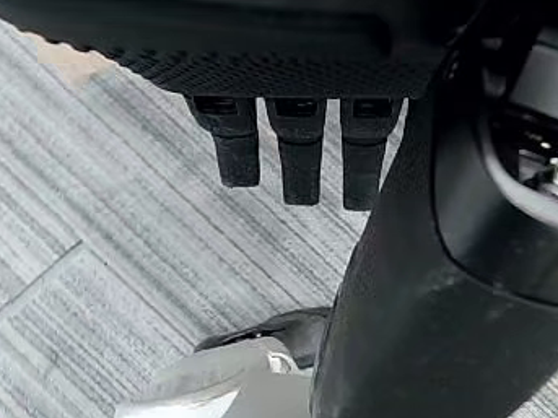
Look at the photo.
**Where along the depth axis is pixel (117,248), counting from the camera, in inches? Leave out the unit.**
21.7

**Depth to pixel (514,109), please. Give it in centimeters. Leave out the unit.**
5.2

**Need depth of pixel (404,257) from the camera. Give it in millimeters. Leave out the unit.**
61

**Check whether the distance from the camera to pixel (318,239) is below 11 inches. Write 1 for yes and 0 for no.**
0

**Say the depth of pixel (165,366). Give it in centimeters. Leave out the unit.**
52.1

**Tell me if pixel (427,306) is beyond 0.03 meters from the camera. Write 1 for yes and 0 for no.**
1

